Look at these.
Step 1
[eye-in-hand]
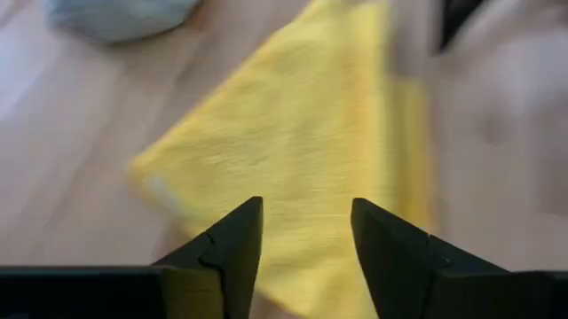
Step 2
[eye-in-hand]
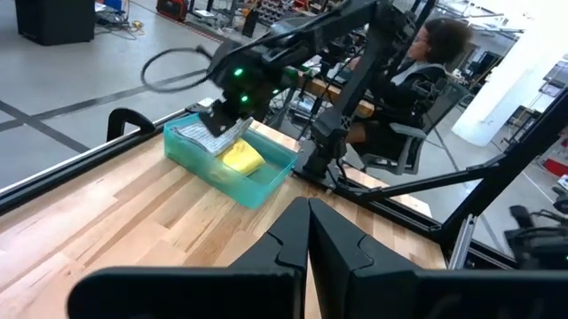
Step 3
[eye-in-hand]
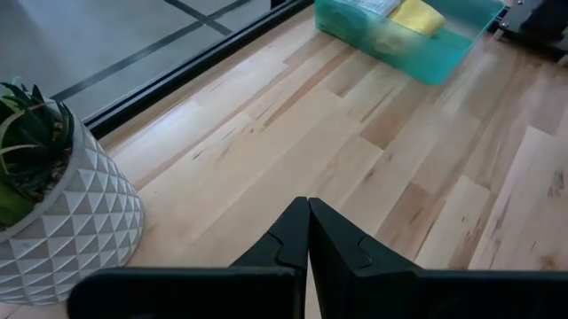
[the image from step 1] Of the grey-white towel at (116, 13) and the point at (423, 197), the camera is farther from the point at (423, 197).
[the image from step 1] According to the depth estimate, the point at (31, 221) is 0.180 m from the camera.
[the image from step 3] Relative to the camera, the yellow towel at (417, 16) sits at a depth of 0.471 m.
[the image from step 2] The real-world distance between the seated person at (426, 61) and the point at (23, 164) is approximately 1.998 m.
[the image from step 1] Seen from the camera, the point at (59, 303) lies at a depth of 0.034 m.
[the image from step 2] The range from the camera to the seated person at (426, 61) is 0.574 m.
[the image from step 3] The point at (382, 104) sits 0.411 m from the camera.
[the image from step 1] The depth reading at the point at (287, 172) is 0.225 m.
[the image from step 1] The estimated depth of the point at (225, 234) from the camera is 0.073 m.
